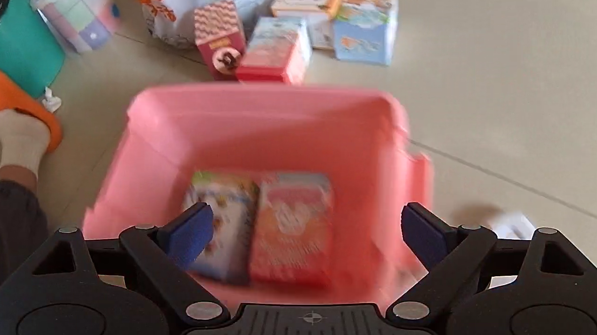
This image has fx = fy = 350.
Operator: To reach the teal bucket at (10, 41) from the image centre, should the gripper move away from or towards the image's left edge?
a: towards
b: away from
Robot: a: towards
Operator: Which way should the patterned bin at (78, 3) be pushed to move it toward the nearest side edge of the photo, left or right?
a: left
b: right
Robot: a: left
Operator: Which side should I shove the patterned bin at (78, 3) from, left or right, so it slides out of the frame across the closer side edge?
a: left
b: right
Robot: b: right
